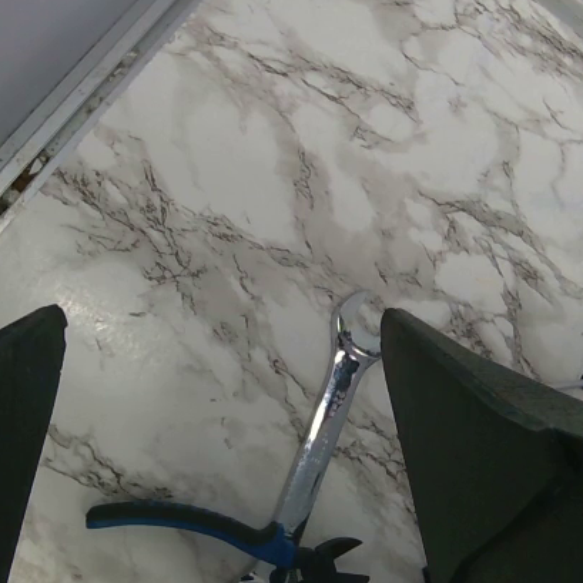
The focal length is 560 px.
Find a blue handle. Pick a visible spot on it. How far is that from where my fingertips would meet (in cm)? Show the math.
Where the fingertips would meet: pixel (221, 321), depth: about 14.9 cm
Blue handle: pixel (265, 543), depth: about 30.3 cm
Forward = object depth - fingertip depth = 30.3 - 14.9 = 15.4 cm
Right of the fingertips: about 1.7 cm
Down from the fingertips: about 14.1 cm
Straight-line distance = sqrt(forward^2 + right^2 + down^2) = sqrt(15.4^2 + 1.7^2 + 14.1^2) = 20.9 cm
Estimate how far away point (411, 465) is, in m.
0.122
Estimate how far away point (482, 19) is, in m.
0.441
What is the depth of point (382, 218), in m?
0.379
